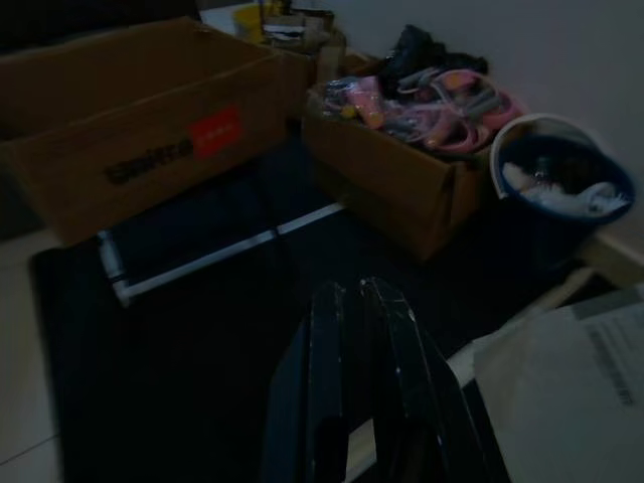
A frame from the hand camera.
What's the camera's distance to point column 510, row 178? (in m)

0.99

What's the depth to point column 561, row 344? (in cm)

27

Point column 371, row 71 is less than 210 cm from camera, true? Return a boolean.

True

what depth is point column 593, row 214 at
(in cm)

85

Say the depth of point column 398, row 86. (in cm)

113

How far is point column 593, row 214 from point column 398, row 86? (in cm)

59

